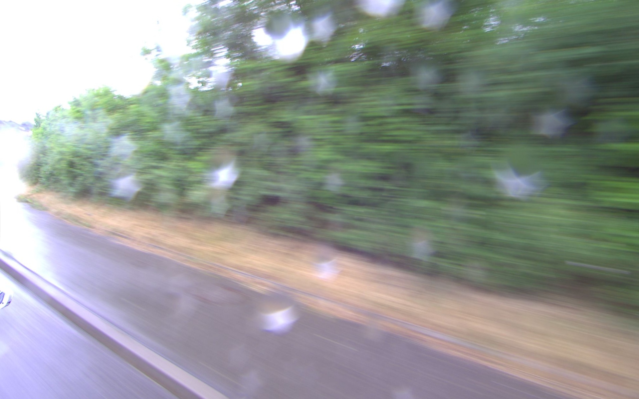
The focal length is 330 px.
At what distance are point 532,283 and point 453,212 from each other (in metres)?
1.30

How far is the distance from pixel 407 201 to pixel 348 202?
981 millimetres

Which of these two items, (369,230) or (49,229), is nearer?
(369,230)

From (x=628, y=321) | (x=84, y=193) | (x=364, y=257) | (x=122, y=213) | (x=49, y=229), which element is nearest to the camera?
(x=628, y=321)

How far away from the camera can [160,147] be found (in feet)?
32.0

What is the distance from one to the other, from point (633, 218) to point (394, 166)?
3008 mm

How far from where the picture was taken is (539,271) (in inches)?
158

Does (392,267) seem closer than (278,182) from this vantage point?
Yes

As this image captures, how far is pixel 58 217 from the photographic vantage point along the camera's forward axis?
1017 cm

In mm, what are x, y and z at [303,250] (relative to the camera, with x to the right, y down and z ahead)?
(-316, 728, 5848)

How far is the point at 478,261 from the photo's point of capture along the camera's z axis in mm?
4361

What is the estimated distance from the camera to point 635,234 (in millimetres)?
3564

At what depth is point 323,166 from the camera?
5787mm

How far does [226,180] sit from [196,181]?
1034 millimetres

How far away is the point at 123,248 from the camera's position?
6901 millimetres

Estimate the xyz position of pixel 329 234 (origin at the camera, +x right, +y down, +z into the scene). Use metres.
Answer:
(0.15, 0.42, 5.64)

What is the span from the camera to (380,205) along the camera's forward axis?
17.5ft

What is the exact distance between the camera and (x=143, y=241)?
7.38 meters

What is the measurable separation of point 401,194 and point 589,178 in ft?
7.67

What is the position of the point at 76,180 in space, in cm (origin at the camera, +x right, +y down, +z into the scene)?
(-887, -99, 1190)

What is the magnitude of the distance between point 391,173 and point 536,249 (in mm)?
2225

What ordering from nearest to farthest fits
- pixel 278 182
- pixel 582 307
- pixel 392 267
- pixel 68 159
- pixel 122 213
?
1. pixel 582 307
2. pixel 392 267
3. pixel 278 182
4. pixel 122 213
5. pixel 68 159

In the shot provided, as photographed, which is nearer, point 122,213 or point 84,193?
point 122,213
